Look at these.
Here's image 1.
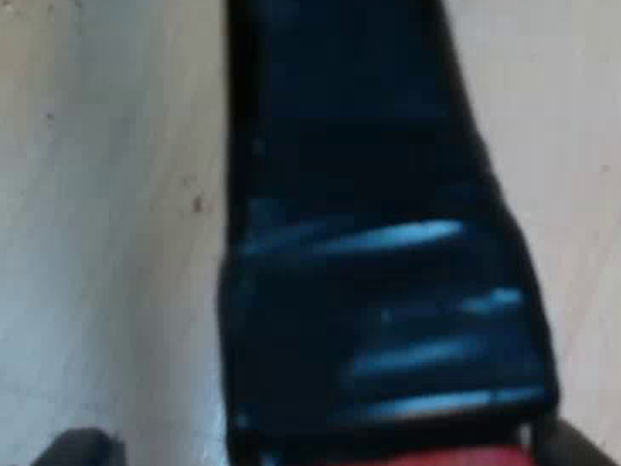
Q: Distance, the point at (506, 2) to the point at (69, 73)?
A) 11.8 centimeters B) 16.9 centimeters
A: A)
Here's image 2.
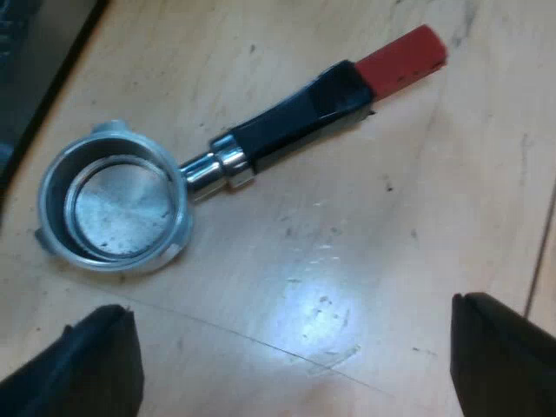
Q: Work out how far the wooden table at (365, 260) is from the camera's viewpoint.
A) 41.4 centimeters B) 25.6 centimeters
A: B)
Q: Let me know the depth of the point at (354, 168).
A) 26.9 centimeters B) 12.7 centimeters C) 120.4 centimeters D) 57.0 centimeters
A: A)
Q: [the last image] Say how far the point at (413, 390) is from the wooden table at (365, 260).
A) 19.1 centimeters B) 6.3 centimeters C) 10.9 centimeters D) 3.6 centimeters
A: B)
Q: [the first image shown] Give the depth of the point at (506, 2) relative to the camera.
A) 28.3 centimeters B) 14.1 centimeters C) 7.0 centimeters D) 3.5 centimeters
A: A)
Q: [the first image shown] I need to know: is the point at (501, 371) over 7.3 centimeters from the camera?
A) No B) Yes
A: B)
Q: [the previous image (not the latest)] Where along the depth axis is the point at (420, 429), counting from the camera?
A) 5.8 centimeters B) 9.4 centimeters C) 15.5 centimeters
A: B)
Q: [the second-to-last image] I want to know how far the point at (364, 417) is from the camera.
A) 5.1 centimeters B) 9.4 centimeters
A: B)
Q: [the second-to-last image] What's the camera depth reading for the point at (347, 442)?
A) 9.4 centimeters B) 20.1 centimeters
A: A)
